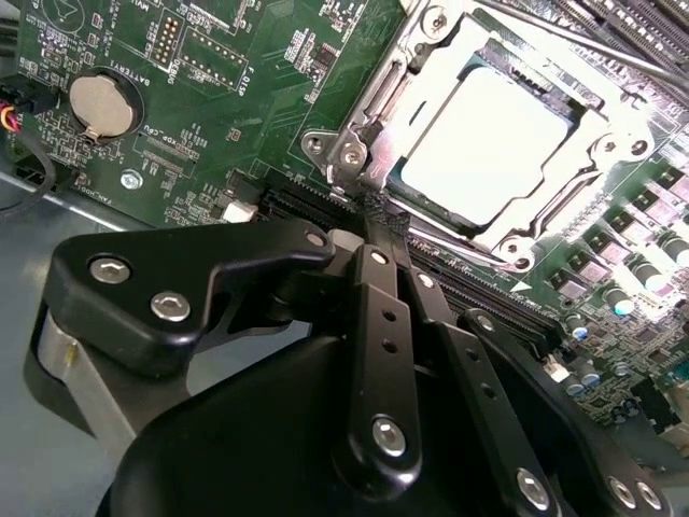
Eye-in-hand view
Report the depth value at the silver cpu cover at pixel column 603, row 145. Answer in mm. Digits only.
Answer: 137
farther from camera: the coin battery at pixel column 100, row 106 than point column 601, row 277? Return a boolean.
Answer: false
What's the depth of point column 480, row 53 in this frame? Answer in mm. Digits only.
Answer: 124
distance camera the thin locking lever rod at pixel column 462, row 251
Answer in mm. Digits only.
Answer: 166
